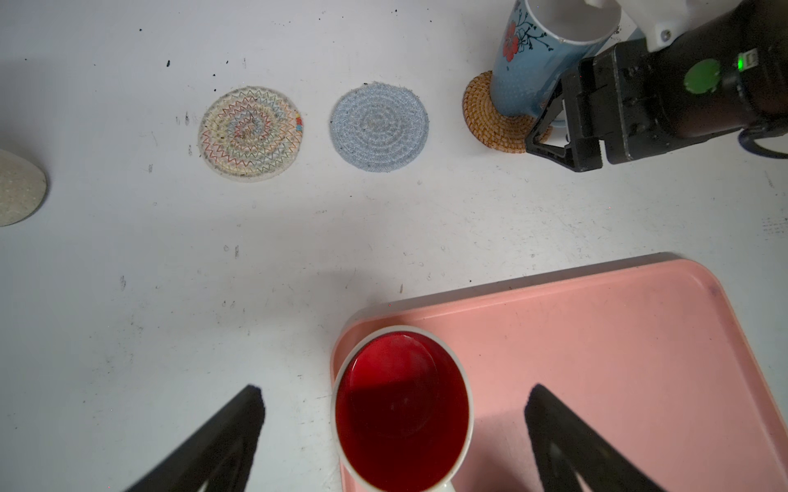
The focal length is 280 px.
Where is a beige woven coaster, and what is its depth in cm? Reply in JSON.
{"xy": [499, 130], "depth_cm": 31.2}
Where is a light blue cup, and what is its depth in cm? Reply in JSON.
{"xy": [556, 31], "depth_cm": 21.5}
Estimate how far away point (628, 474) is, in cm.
6.1
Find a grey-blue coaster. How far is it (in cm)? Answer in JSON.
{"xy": [379, 125], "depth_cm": 30.1}
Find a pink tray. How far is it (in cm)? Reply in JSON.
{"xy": [630, 340], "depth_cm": 26.1}
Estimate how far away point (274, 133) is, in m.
0.290
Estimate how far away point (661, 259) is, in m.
0.289
